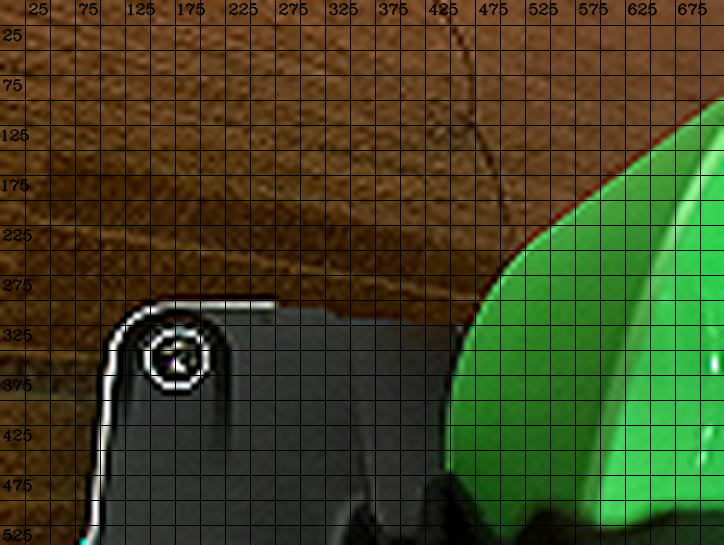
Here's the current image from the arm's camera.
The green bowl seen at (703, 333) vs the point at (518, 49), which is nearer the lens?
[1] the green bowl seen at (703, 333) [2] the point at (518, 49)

[1]

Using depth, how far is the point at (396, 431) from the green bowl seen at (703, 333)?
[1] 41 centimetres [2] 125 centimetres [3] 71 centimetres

[1]

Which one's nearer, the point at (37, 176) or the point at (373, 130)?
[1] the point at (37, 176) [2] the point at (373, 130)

[1]

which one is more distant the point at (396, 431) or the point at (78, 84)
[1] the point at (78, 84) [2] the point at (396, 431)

[1]

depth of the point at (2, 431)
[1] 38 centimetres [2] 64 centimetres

[2]

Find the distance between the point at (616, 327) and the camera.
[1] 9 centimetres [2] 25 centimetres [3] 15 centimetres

[1]

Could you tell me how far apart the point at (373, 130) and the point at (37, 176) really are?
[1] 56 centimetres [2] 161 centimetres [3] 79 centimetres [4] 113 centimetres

[1]

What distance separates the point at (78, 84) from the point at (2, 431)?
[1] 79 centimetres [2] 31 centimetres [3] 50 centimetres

[3]

